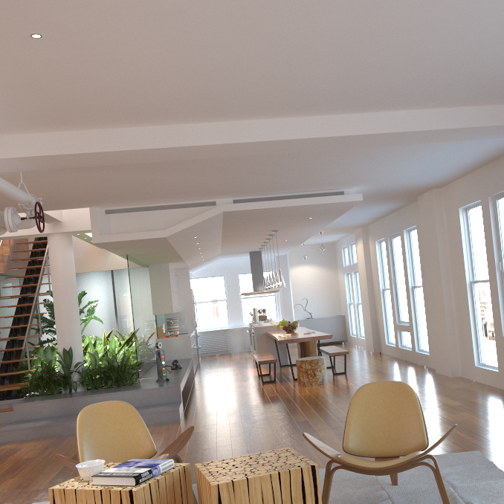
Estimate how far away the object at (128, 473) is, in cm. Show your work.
Edge pixels: (95, 485), (171, 458)
Physical span ≈ 42.8 cm
Span in the image = √((171 - 95)² + (485 - 458)²) = 81 px
Focal length ≈ 660 px
Depth = focal length × physical span / span in the image = 660 × 42.8 / 81 = 348.7 cm
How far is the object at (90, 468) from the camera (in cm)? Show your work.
Edge pixels: (75, 467), (104, 467)
Physical span ≈ 15.2 cm
Span in the image = 104 - 75 = 29 px
Depth = focal length × physical span / span in the image = 660 × 15.2 / 29 = 345.9 cm
